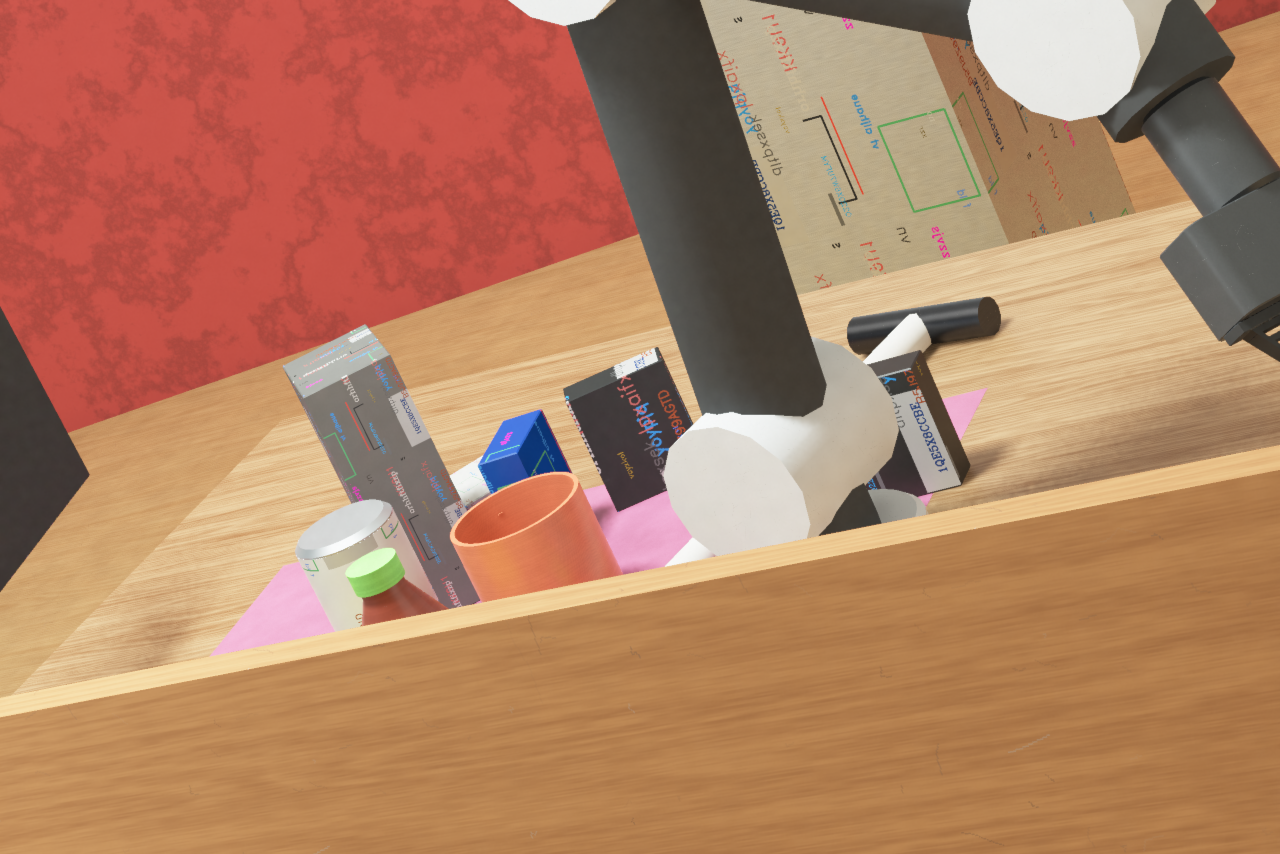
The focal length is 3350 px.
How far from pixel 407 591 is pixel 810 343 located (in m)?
0.27

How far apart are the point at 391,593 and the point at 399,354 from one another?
351.0 centimetres

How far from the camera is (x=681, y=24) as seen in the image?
179.7cm

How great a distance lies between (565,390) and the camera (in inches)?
87.69

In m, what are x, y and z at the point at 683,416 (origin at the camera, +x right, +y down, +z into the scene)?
(0.029, -0.007, 2.216)

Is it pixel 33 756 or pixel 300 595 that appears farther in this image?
pixel 300 595

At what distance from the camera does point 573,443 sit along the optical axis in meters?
2.39

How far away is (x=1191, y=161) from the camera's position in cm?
169.1

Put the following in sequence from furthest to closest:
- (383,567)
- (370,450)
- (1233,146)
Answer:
(370,450) → (383,567) → (1233,146)

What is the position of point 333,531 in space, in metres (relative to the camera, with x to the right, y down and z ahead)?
(-0.188, 0.064, 2.056)

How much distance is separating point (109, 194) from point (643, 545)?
3.49 m

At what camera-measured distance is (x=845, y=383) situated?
6.294ft

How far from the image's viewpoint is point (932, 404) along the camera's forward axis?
2.02m

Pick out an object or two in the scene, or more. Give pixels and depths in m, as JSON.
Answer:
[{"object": "box", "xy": [630, 425], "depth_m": 2.215}]

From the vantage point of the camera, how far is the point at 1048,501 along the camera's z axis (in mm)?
1245

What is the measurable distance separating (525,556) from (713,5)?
1356 millimetres

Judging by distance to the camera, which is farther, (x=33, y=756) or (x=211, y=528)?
(x=211, y=528)

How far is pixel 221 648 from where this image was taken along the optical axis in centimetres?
231.8
